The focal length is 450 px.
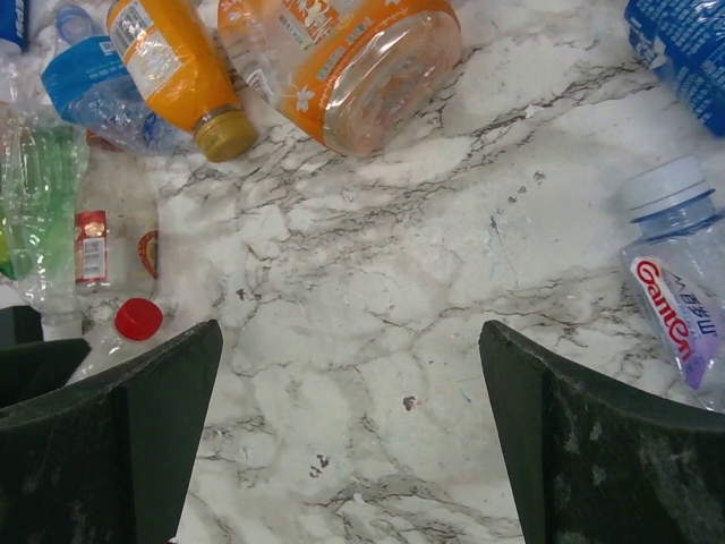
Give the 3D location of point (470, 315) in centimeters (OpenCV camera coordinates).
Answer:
(6.2, 2.4, 26.2)

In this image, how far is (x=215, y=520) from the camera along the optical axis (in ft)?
1.142

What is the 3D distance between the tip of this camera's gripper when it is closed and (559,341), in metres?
0.144

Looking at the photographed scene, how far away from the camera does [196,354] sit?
12.9cm

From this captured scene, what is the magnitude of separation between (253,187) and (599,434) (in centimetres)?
30.6

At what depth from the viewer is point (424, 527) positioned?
27.2 cm

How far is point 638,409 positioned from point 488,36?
0.817ft

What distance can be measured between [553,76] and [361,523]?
0.298 m

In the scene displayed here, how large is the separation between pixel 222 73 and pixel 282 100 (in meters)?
0.082

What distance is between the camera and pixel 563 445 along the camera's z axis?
88 millimetres

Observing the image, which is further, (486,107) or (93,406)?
(486,107)

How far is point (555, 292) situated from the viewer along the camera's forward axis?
0.792 ft

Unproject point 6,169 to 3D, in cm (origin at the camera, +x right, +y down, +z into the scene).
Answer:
(-30.7, -9.0, 37.4)

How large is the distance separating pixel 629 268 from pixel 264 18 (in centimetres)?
26.0

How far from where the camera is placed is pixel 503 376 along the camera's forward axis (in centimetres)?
12.5

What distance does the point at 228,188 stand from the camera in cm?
34.8

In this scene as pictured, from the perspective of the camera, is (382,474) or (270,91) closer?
(270,91)

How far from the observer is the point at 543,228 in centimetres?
24.5

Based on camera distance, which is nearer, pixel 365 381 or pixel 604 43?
pixel 604 43

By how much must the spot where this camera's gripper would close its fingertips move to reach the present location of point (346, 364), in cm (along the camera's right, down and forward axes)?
(-0.8, 4.0, 14.9)

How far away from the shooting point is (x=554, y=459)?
0.303ft

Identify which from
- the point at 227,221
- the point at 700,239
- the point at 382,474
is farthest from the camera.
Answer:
the point at 227,221

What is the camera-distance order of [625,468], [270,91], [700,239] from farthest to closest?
1. [270,91]
2. [700,239]
3. [625,468]

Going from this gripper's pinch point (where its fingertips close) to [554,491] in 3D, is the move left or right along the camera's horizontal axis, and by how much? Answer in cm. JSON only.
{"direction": "right", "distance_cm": 4.6}

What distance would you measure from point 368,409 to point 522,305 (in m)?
0.119

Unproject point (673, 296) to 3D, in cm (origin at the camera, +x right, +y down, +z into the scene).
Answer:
(13.7, 0.9, 19.5)

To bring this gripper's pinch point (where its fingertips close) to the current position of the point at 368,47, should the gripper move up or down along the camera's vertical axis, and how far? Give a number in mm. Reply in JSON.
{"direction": "up", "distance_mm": 132}
